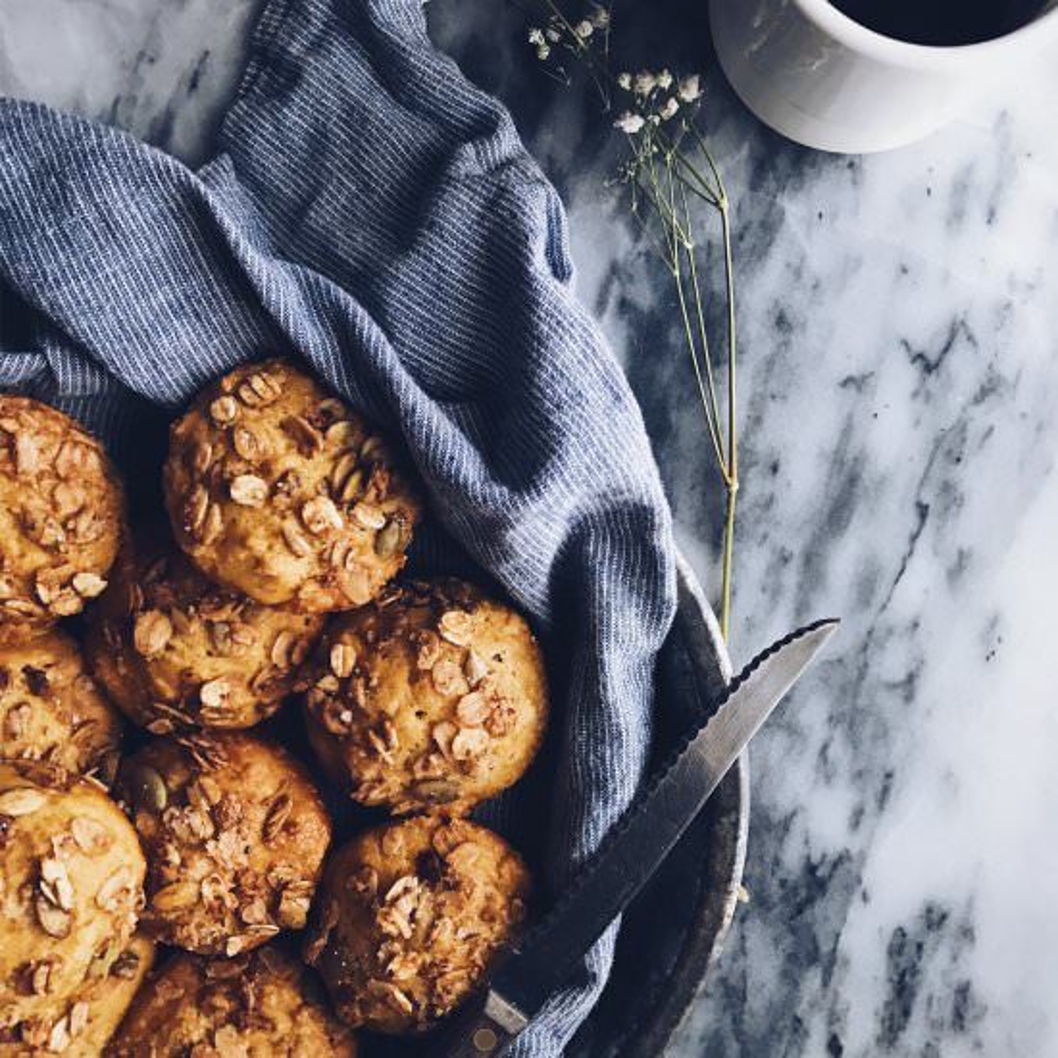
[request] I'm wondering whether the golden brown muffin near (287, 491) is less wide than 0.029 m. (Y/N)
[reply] N
